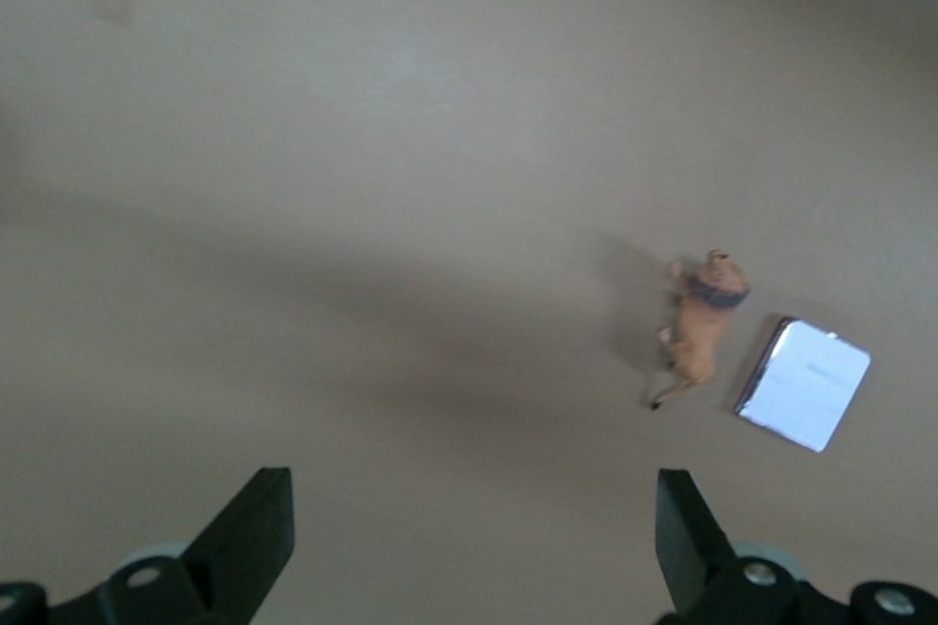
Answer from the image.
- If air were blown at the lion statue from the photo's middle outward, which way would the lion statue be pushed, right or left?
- Right.
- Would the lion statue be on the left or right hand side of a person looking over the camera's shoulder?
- Right.
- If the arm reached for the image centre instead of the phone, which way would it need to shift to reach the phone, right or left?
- Right.
